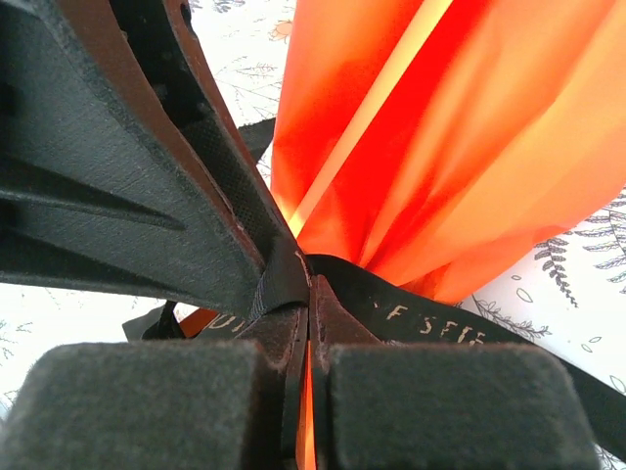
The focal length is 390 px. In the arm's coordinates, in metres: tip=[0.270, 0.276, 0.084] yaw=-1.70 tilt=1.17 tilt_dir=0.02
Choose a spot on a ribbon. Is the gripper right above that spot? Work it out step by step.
Ribbon: at (421, 329)
Spot straight below the gripper: (310, 282)
Gap right in the image ≈ 0.038 m
Gap up in the image ≈ -0.017 m
Image right, in the arm's axes = (cos(yaw), sin(yaw)) = (cos(-1.70), sin(-1.70)) = (-0.129, -0.992)
Image up, in the arm's axes = (-sin(yaw), cos(yaw)) = (0.992, -0.129)
Move = gap right × image right + gap up × image up = 0.038 × (-0.129, -0.992) + (-0.017) × (0.992, -0.129) = (-0.022, -0.036) m
Target = tip + move = (0.270, 0.276) + (-0.022, -0.036) = (0.248, 0.240) m
Length of the move = √((-0.022)² + (-0.036)²) = 0.042 m
Lined up (within 0.02 m)? 0.042 ≥ 0.02, so no
